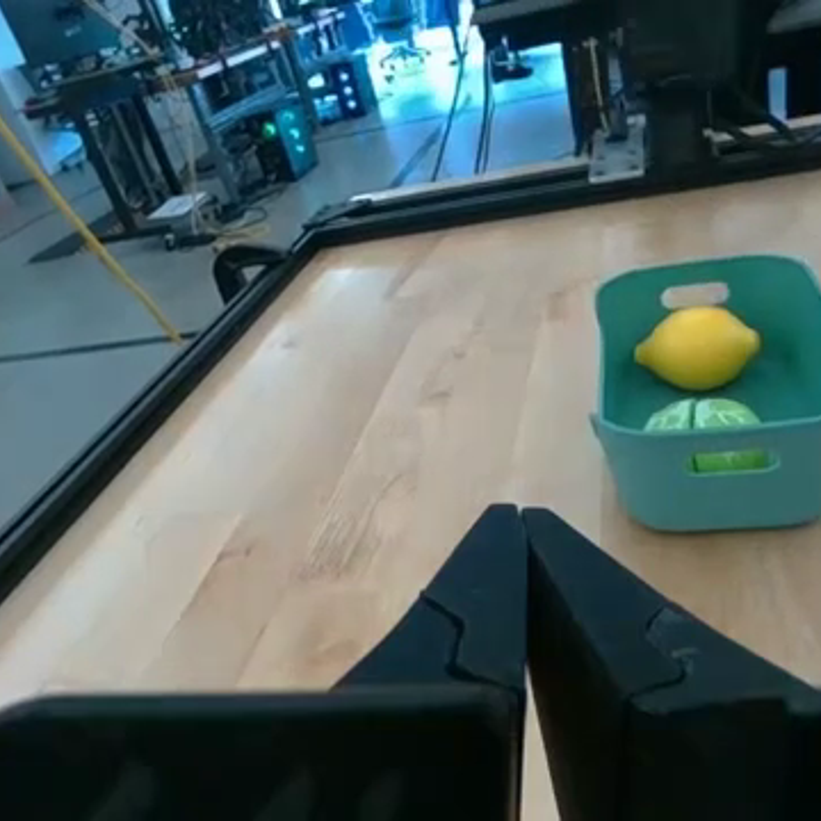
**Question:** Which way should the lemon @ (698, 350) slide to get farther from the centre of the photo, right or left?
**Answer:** Right

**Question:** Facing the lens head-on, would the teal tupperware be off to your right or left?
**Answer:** Left

